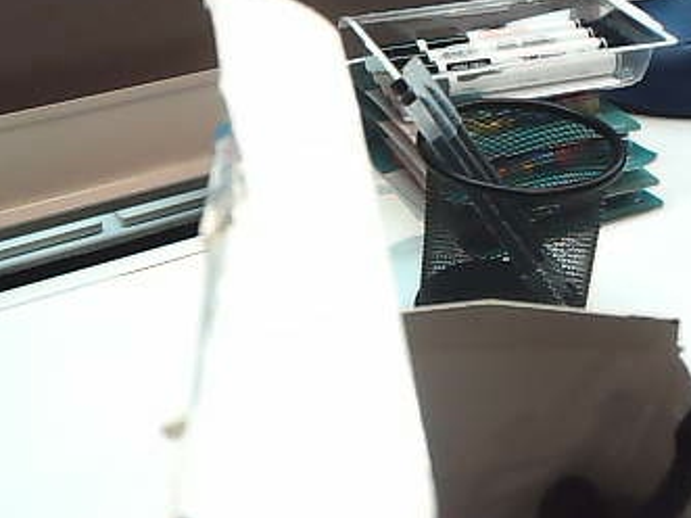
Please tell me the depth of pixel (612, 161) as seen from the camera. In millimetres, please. About 430 mm.
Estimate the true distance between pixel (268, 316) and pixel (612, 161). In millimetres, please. Roughly 364 mm.
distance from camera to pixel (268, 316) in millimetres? 93 mm from the camera.
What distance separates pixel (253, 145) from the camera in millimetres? It's 115 mm away.
